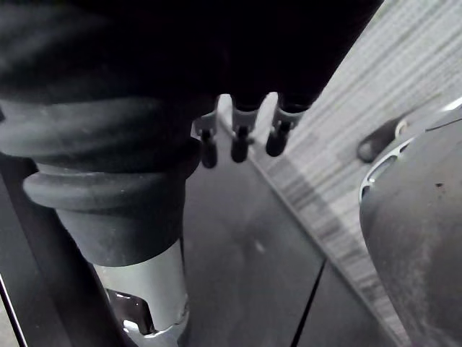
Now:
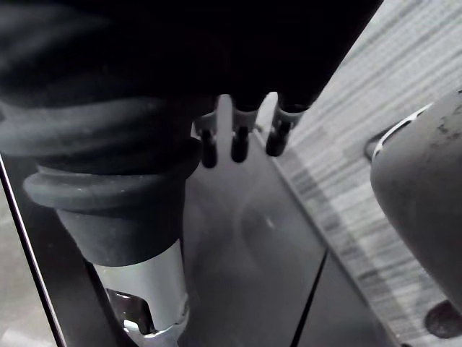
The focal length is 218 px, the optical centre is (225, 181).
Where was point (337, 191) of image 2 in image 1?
[335, 195]
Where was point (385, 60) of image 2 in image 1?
[367, 62]
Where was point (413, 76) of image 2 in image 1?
[397, 76]
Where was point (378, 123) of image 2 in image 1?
[368, 124]
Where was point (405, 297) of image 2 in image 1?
hidden
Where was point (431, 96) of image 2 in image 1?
[418, 93]
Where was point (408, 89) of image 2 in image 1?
[393, 88]
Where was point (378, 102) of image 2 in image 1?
[365, 104]
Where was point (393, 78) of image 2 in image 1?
[378, 79]
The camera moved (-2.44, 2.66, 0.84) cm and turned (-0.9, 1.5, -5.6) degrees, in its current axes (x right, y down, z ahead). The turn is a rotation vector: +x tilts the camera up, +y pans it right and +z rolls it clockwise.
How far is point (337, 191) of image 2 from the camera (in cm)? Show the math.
Match in image 1: (335, 195)
Lens distortion: small
Without the rotation = (335, 195) rotated by (0.9, -1.5, 5.6) degrees = (326, 202)
Disparity in x = 326 - 337 = -11 px
Pixels from centre = 326 - 225 = 101 px
Depth = (focal length × move right - pixels from centre × move ahead) / disparity = (218 × (-2.44) - 101 × 0.84) / (-11) = (-531.92 - 84.84) / (-11) = -616.76 / (-11) = 56.1 cm
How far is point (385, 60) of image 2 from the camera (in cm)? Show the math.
Match in image 1: (367, 62)
Lens distortion: small
Without the rotation = (367, 62) rotated by (0.9, -1.5, 5.6) degrees = (371, 74)
Disparity in x = 371 - 385 = -14 px
Pixels from centre = 371 - 225 = 146 px
Depth = (focal length × move right - pixels from centre × move ahead) / disparity = (218 × (-2.44) - 146 × 0.84) / (-14) = (-531.92 - 122.64) / (-14) = -654.56 / (-14) = 46.8 cm
